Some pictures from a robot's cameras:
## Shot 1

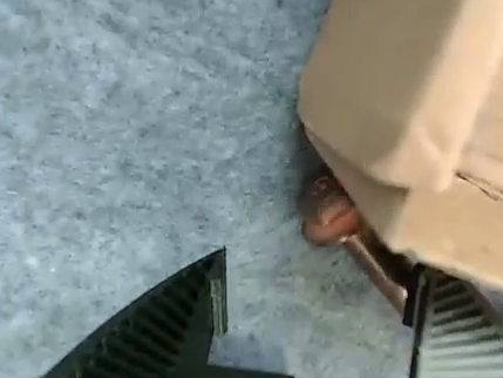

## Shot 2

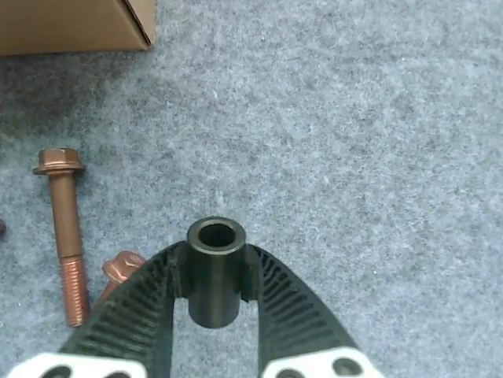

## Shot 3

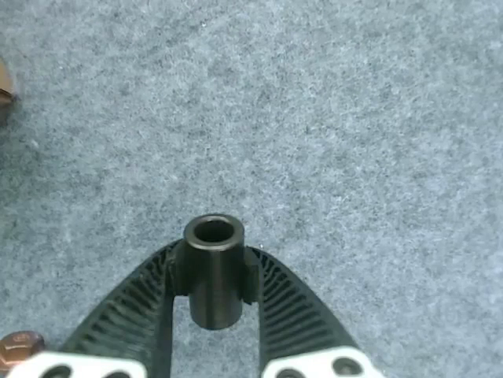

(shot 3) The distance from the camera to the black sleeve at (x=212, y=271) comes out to 0.106 m.
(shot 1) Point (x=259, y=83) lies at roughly 0.120 m from the camera.
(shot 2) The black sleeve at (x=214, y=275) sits 0.111 m from the camera.
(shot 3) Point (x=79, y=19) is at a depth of 0.154 m.
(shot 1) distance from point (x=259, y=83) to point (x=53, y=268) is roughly 0.066 m
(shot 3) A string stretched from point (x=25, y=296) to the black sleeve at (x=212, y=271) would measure 0.095 m.
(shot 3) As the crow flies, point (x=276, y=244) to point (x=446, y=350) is 0.075 m.
